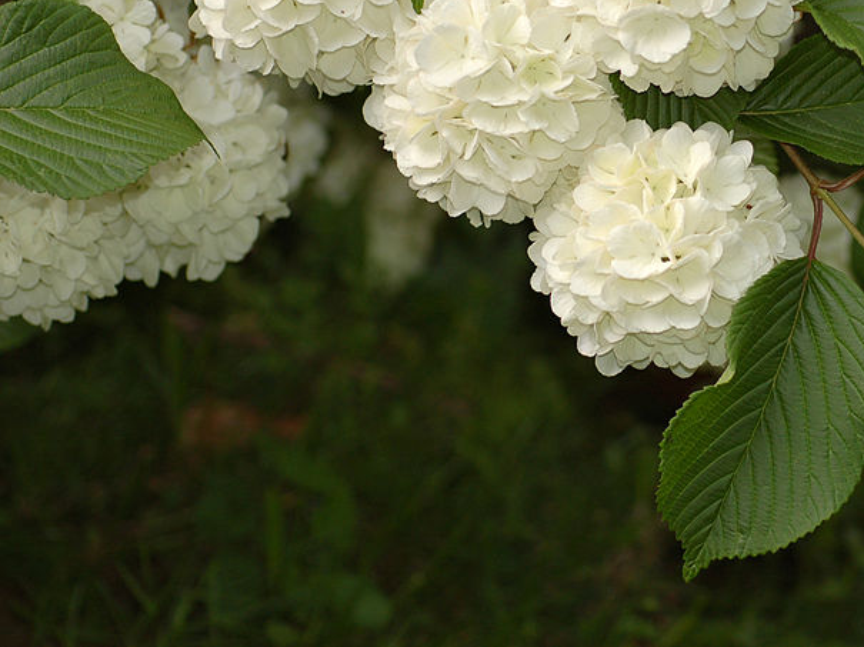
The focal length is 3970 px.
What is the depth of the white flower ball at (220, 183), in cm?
101.8
